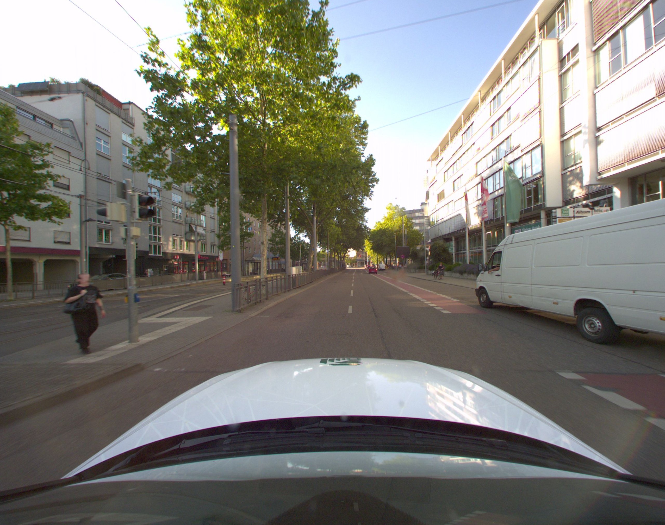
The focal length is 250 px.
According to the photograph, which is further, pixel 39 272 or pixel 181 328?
pixel 39 272

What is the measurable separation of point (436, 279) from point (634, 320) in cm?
2201

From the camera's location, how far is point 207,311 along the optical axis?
28.9ft

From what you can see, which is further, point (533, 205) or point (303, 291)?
point (533, 205)

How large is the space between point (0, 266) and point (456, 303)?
1777 inches

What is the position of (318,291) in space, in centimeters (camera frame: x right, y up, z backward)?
(-81, -171, -1508)

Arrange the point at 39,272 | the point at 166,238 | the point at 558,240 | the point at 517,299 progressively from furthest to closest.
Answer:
the point at 166,238 → the point at 39,272 → the point at 517,299 → the point at 558,240

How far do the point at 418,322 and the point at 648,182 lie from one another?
25.2m

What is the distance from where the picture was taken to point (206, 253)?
5159 cm

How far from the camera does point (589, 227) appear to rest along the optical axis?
16.6ft

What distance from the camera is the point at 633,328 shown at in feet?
13.9

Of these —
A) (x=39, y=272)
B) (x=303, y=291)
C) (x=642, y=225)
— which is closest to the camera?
(x=642, y=225)

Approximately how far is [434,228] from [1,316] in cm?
5870

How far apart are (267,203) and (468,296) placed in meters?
10.4

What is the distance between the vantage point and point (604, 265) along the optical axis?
184 inches

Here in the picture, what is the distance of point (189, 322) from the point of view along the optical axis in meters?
7.07

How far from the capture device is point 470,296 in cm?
1180

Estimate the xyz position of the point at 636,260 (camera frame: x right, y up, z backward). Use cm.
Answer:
(510, 2, -414)

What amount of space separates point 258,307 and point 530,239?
28.4 feet

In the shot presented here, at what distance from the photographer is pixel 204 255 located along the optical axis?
5108 cm

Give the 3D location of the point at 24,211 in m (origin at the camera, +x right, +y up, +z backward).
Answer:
(-14.95, 2.43, -12.59)

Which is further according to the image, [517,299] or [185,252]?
[185,252]

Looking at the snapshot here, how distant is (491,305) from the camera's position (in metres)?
8.42
